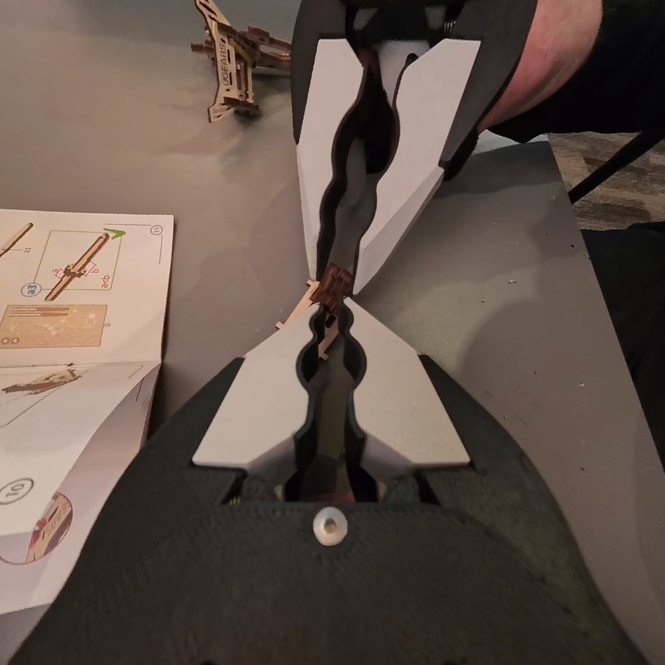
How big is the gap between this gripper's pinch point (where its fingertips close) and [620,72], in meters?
0.24

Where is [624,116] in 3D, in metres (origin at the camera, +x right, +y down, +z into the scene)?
(0.221, -0.163, 0.211)

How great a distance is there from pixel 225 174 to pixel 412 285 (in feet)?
0.47

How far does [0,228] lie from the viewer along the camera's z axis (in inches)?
5.74

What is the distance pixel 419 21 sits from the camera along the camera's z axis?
0.11 m

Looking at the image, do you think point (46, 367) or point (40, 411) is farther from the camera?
point (46, 367)

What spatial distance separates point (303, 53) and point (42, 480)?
0.18 meters

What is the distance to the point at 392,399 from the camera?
79 millimetres

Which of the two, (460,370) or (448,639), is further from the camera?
(460,370)

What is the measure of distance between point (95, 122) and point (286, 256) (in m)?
0.15

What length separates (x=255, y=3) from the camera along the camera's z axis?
24.5cm

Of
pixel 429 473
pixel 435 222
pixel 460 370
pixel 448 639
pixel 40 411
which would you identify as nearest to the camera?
pixel 448 639

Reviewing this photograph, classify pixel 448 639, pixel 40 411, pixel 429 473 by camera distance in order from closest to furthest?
pixel 448 639 < pixel 429 473 < pixel 40 411

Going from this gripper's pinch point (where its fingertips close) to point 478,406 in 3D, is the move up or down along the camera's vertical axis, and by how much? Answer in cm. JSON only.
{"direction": "down", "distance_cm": 3.6}

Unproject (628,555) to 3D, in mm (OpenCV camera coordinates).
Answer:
(164, 124, 155)

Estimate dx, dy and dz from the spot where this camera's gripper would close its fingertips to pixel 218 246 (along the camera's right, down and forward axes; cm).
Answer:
(-6.8, -3.6, 1.6)

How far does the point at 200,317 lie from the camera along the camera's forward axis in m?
0.15

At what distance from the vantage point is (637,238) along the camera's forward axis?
251 mm

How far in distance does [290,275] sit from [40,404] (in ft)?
0.40

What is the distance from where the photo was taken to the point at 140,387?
0.13 metres

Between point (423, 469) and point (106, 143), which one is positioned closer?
point (423, 469)

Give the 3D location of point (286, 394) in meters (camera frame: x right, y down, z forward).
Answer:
(-0.013, 0.018, 0.080)

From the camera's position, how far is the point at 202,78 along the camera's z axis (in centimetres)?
20.6

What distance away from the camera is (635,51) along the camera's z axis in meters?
0.17

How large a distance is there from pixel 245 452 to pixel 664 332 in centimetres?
31.0

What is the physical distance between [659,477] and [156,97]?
412 mm

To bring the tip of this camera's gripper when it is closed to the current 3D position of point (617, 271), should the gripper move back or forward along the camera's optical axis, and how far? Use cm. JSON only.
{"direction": "forward", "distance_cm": 7.9}
